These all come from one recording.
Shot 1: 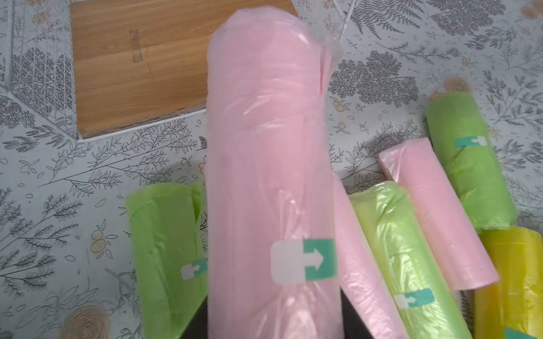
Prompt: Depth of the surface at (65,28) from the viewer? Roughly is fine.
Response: 29 cm or so.

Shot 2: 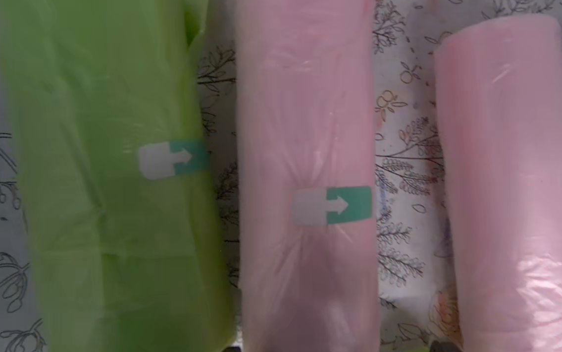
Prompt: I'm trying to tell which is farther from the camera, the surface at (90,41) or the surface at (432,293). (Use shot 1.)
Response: The surface at (90,41) is further.

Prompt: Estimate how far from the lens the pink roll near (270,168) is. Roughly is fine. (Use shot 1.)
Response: I'd estimate 7 cm.

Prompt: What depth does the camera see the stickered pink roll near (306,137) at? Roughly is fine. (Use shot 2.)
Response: It's 10 cm away.

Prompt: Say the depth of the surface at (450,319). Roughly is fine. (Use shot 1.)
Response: Approximately 18 cm.

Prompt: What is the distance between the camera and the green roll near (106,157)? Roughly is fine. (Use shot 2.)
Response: Depth: 10 cm.

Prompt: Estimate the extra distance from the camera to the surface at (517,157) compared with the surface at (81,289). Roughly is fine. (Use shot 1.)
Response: 8 cm more distance.

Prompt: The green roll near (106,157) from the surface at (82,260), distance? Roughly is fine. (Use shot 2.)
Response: Close to 3 cm.

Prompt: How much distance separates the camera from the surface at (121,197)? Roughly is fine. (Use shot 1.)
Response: I'd say 23 cm.

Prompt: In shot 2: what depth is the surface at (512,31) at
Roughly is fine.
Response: Approximately 11 cm.

